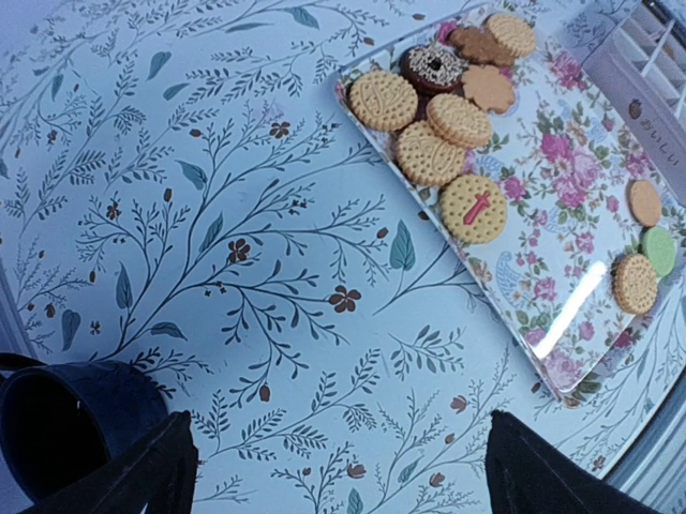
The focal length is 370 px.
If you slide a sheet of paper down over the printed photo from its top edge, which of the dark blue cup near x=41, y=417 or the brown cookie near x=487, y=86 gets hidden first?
The brown cookie.
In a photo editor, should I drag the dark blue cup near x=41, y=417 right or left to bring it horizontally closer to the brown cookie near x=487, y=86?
Right.
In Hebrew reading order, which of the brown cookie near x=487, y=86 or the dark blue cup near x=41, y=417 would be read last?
The dark blue cup.
